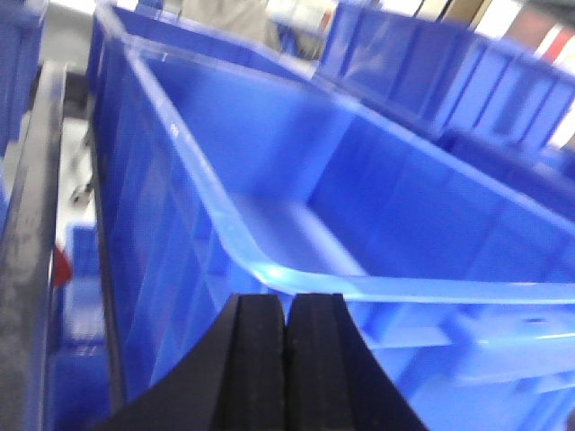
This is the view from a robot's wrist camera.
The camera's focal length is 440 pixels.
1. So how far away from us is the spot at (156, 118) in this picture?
The range from the camera to the spot at (156, 118) is 11.9 in.
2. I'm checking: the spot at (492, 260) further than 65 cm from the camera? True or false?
false
